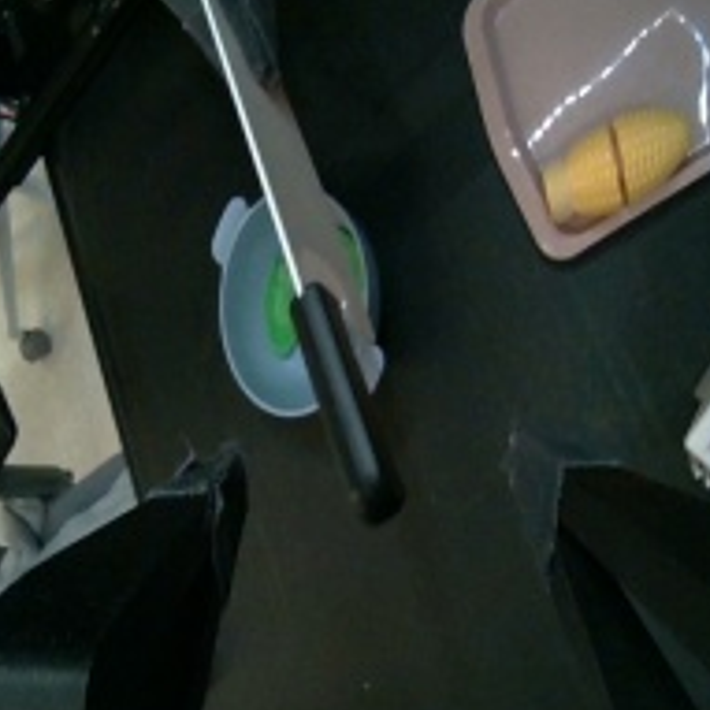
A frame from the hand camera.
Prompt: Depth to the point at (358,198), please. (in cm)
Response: 44.0 centimeters

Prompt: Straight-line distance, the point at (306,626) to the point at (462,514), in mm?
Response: 141 millimeters

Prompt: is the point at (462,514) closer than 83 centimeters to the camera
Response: Yes

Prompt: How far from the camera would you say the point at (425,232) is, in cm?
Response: 41.5 centimeters

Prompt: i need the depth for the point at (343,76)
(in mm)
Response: 451 millimeters

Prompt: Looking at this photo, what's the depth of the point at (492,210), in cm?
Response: 39.6 centimeters

